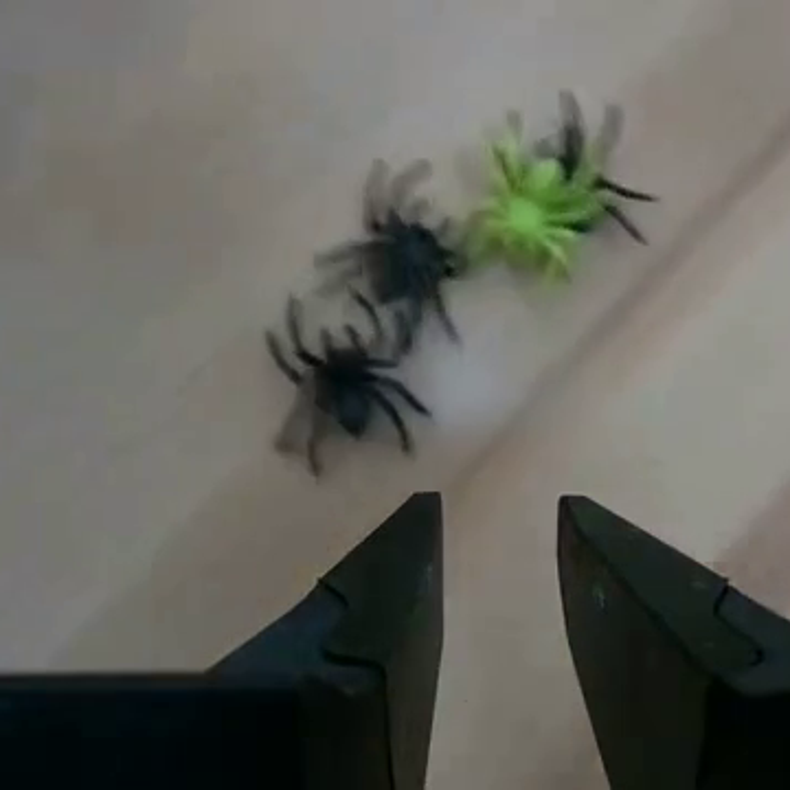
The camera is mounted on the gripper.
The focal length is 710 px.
Rejecting the object shown higher in the frame, which of the green spider at (543, 207) or the black spider at (347, 391) would be chosen?
The black spider
To set a block down between the green spider at (543, 207) and the black spider at (347, 391) in the image, which side of the green spider at (543, 207) should it go on, right or left?
Left
Turning the picture a quarter turn clockwise, is the green spider at (543, 207) then below or above the black spider at (347, 391)?
Below
